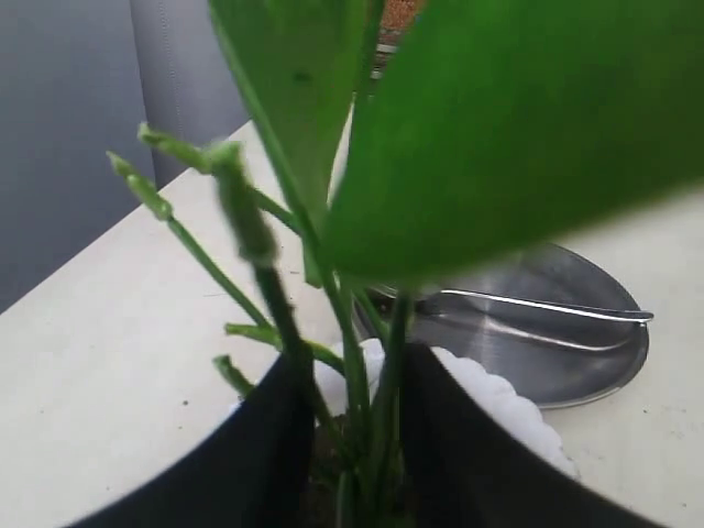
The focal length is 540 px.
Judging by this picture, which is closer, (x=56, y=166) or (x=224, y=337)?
(x=224, y=337)

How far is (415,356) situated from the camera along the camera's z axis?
0.356 ft

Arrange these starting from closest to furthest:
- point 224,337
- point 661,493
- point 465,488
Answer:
1. point 465,488
2. point 661,493
3. point 224,337

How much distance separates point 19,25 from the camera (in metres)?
0.725

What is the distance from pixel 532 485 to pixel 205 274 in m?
0.386

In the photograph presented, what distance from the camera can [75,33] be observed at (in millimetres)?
823

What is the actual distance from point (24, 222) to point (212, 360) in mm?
594

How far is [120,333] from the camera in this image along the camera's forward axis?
365 mm

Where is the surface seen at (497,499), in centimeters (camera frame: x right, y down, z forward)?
(1.8, 3.1, 6.5)

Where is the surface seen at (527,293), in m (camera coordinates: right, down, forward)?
(0.132, 0.040, 0.404)

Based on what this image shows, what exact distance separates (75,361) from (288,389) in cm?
29.4

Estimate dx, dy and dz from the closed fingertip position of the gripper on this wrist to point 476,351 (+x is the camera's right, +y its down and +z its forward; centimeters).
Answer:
(8.0, 4.0, 22.9)

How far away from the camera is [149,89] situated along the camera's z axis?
105.9 centimetres

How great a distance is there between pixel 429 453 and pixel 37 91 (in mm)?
847

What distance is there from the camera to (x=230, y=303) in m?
0.397

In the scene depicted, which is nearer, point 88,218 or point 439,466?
point 439,466

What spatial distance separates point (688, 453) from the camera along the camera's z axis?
286 mm

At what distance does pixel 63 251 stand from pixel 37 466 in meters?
0.655

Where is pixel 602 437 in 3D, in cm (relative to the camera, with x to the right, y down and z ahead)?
(13.6, 10.7, 29.5)

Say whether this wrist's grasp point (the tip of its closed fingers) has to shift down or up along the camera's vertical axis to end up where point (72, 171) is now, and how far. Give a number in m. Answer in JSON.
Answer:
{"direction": "up", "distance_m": 0.138}

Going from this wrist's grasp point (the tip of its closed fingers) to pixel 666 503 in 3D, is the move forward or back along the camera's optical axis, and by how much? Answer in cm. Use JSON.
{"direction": "forward", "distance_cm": 14.2}

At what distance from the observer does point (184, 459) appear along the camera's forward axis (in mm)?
77

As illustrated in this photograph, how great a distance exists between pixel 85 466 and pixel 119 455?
0.016 meters

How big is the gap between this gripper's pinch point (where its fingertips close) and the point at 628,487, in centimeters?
22.0

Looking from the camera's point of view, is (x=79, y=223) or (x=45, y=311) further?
(x=79, y=223)

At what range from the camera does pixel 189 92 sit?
1195 millimetres

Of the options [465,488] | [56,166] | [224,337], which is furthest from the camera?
[56,166]
